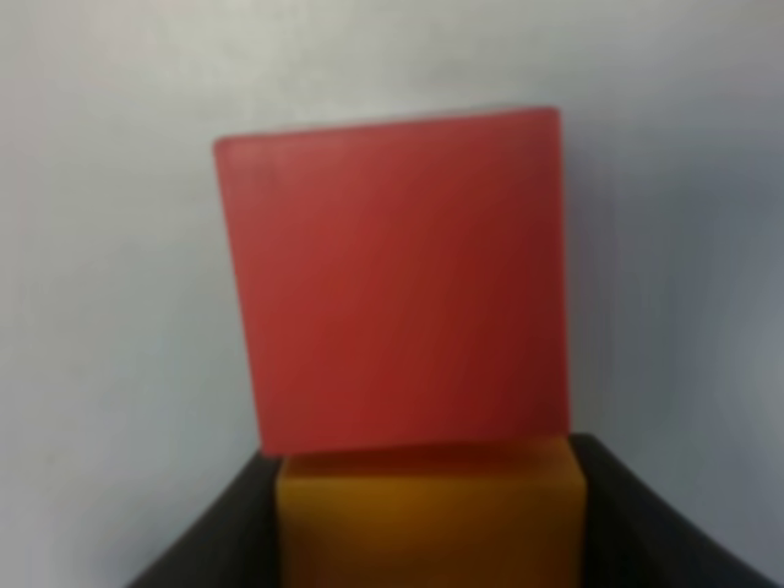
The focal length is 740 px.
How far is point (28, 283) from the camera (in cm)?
12.8
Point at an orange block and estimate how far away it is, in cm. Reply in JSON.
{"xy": [456, 515], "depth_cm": 9.9}
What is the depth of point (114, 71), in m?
0.121
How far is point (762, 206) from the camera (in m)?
0.129
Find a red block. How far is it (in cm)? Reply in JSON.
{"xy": [398, 248], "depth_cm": 9.0}
